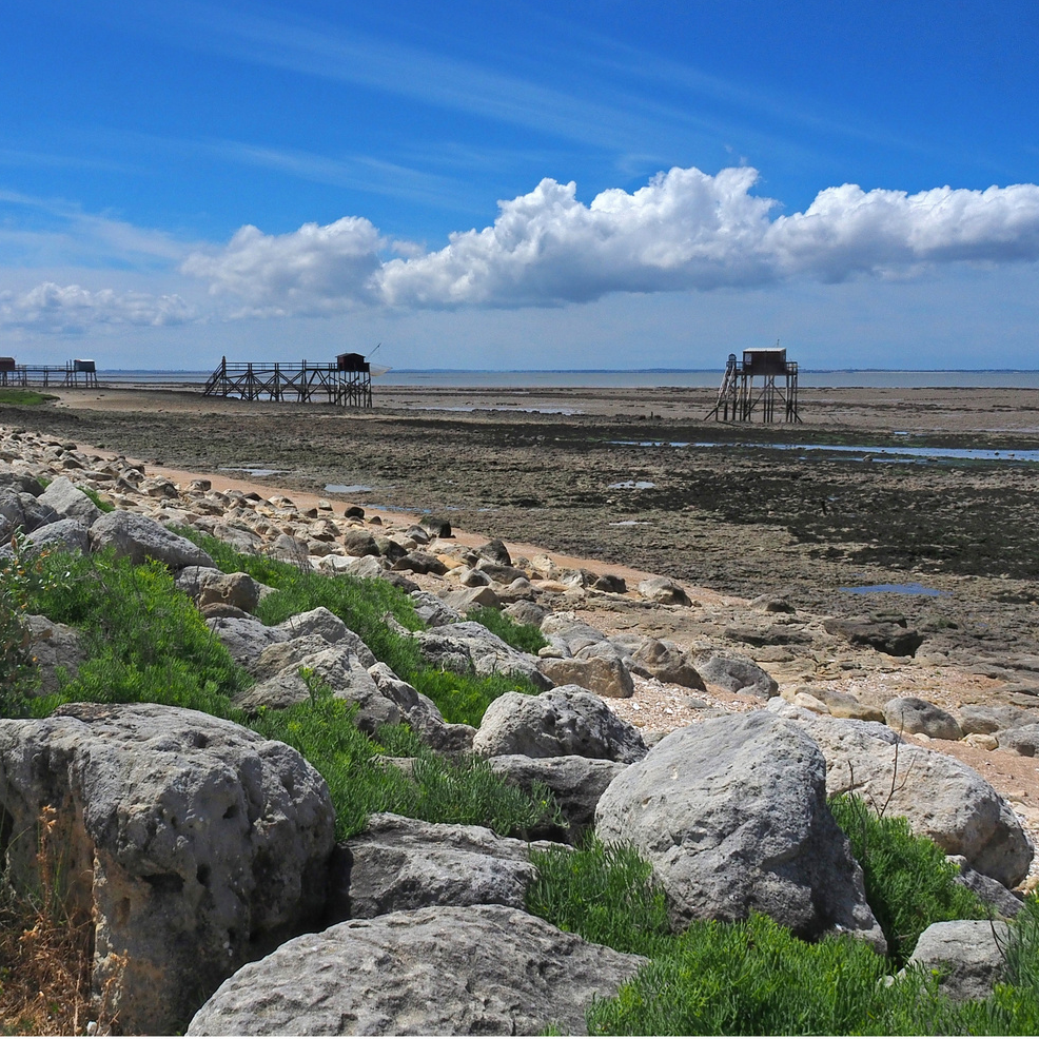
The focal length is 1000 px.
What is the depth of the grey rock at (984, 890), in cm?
443.8
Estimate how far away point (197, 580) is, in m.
7.80
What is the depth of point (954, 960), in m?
3.47
